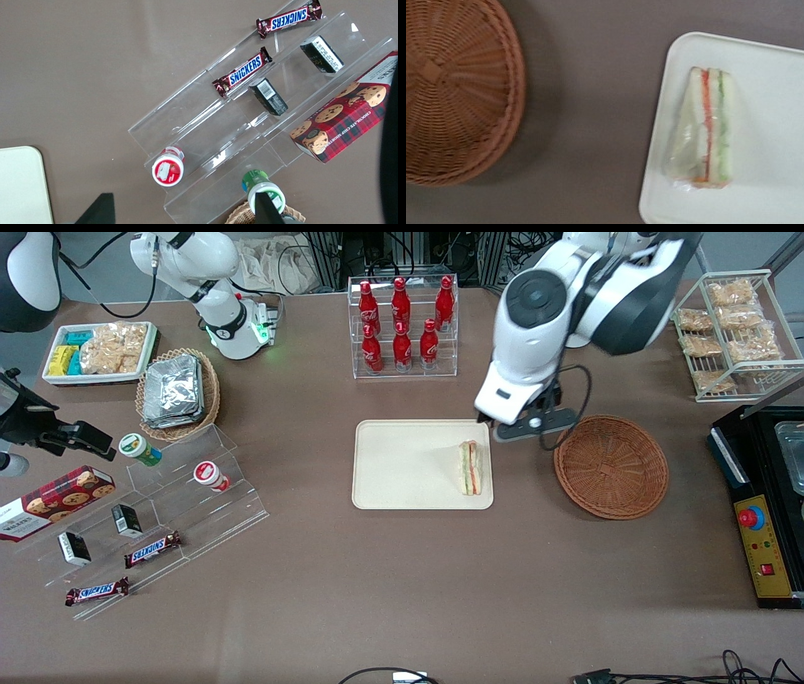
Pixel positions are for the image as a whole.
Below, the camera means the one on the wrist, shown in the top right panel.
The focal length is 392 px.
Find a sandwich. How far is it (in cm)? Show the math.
Pixel: (705, 130)
Opposite edges: (697, 186), (699, 67)
Size in pixels = √((699 − 697)² + (186 − 67)²) = 119 px
Actual size ≈ 15.4 cm
Depth = focal length × actual size / size in pixels = 392 × 15.4 / 119 = 50.7 cm
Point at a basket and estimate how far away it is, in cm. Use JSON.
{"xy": [418, 68], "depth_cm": 52.9}
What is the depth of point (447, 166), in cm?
52.1
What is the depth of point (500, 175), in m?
0.556
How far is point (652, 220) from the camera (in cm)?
52.8
